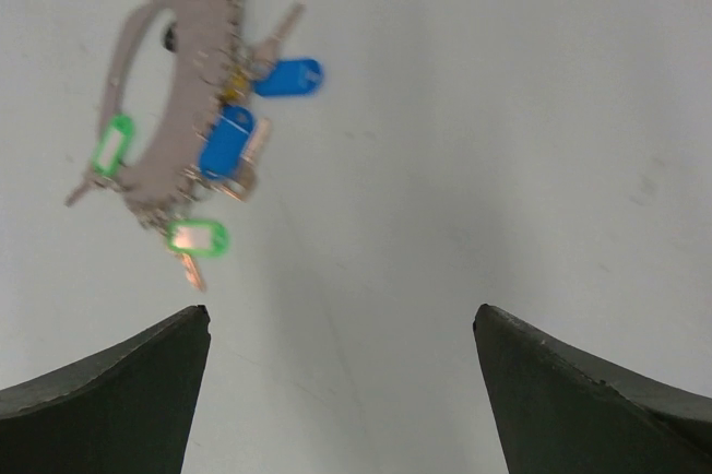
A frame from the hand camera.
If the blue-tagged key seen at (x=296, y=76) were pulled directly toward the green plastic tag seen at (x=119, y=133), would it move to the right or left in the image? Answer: Left
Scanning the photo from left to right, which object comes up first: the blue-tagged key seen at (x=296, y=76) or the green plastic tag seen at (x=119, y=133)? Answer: The green plastic tag
